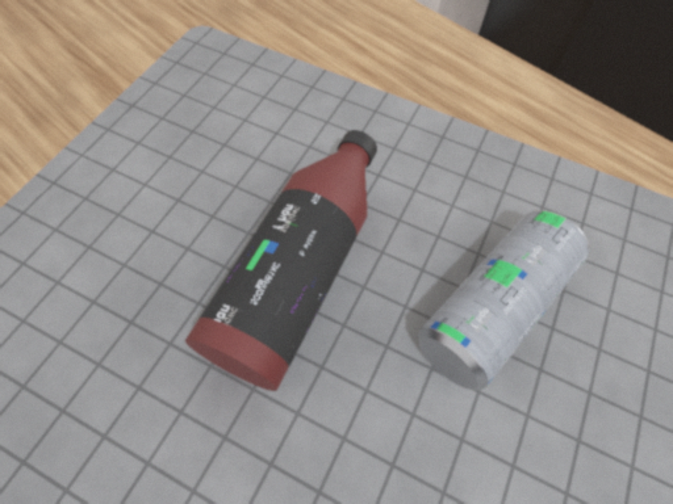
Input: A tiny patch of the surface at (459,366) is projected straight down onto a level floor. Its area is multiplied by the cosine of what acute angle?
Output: about 89 degrees
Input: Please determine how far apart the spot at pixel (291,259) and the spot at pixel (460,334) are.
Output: about 0.113 m
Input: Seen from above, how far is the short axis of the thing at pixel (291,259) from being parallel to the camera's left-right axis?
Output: about 22 degrees
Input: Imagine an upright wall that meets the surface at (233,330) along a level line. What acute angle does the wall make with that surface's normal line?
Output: about 1 degree
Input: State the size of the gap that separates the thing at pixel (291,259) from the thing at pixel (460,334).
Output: about 0.066 m
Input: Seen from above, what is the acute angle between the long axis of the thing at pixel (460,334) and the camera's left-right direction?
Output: about 46 degrees
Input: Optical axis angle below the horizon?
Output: about 61 degrees
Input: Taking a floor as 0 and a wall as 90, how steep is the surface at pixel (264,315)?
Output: about 20 degrees
